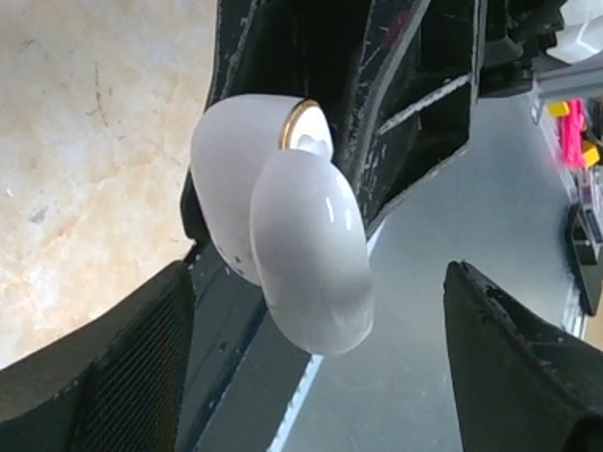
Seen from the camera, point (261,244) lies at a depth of 13.9 cm.
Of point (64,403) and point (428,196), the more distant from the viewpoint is point (428,196).
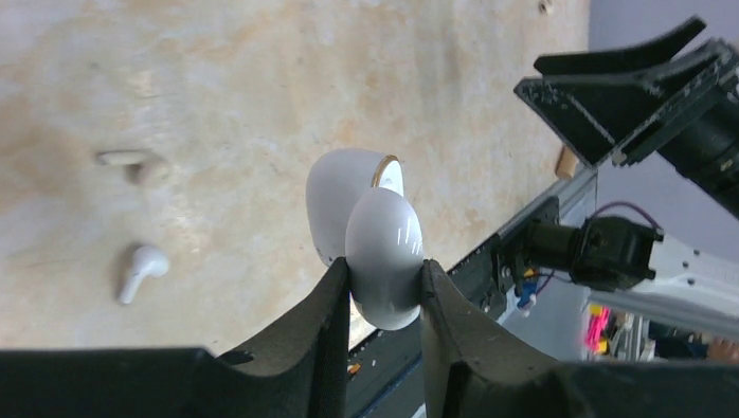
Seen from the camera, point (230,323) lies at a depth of 29.1 cm.
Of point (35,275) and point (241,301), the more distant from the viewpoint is point (241,301).
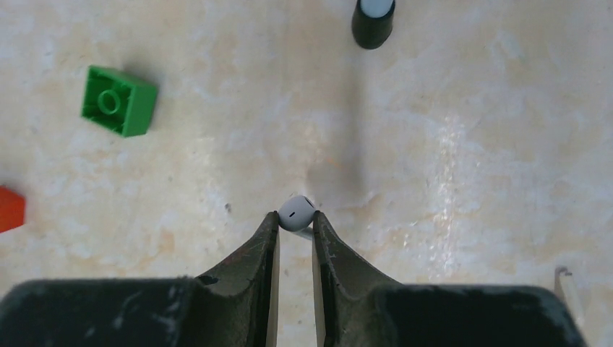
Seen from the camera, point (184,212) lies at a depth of 21.1 cm.
